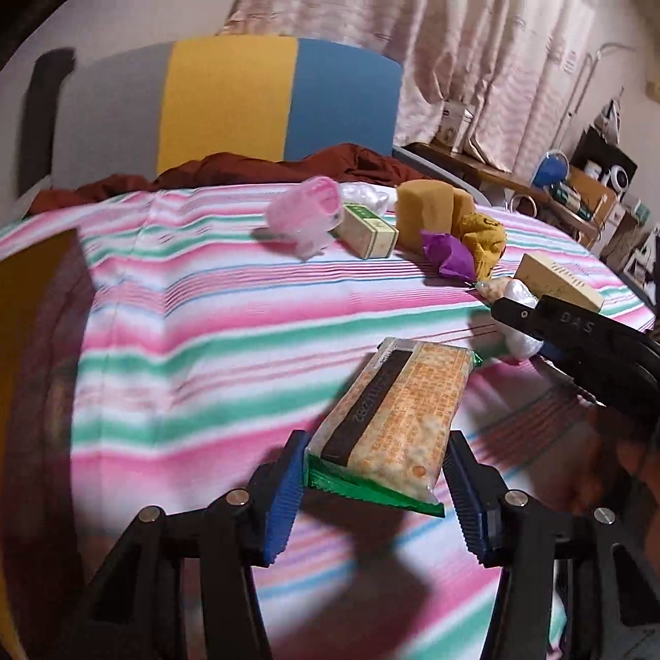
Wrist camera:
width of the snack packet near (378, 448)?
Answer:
48 mm
